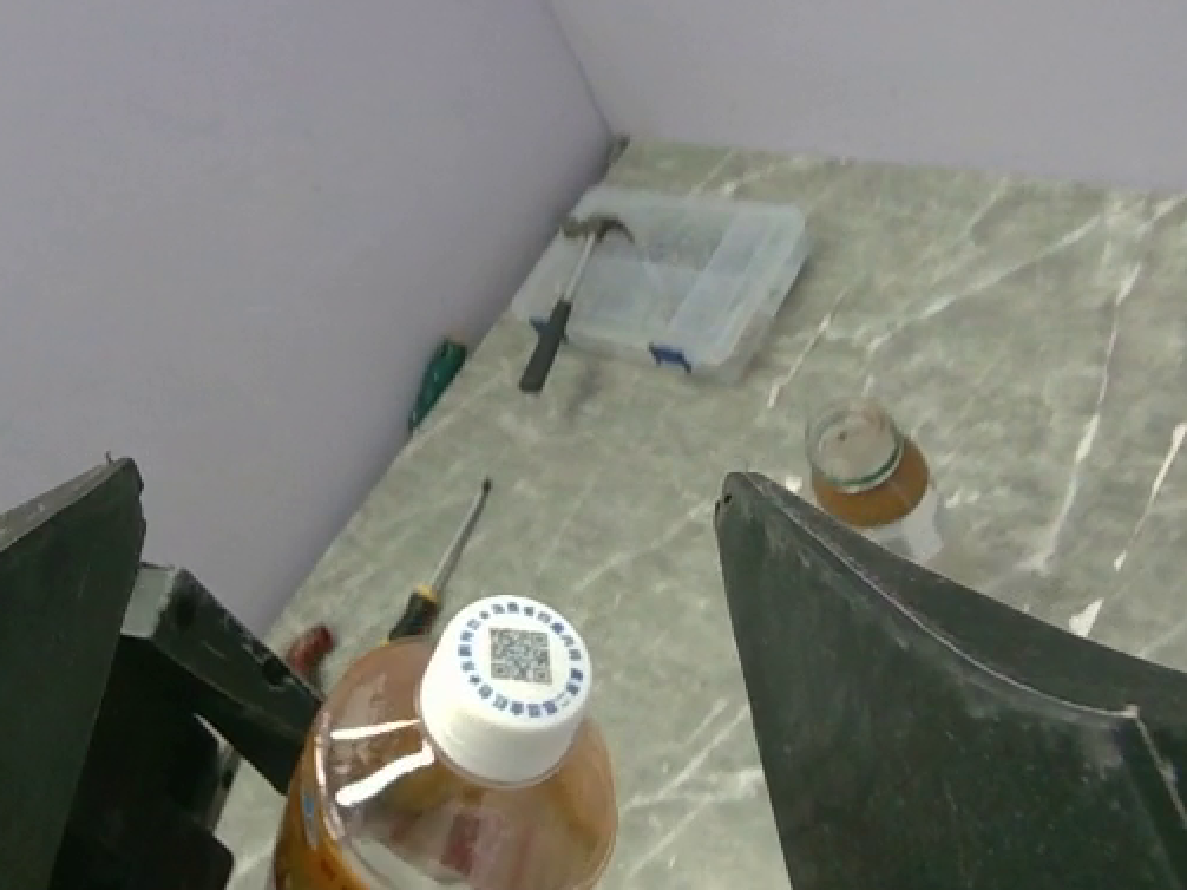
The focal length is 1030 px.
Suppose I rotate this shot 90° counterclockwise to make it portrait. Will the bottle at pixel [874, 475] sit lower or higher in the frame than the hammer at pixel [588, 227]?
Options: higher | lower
higher
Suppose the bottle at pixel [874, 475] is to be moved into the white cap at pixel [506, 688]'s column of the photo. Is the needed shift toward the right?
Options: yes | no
no
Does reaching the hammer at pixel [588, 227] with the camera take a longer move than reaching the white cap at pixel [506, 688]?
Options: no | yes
yes
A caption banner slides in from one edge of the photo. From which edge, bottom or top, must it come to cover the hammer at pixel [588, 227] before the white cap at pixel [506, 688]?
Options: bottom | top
top
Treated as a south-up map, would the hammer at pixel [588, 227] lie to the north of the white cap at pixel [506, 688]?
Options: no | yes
no
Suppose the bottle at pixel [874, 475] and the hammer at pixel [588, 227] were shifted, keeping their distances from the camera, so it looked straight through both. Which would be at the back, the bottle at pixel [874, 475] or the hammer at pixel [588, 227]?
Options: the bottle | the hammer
the hammer
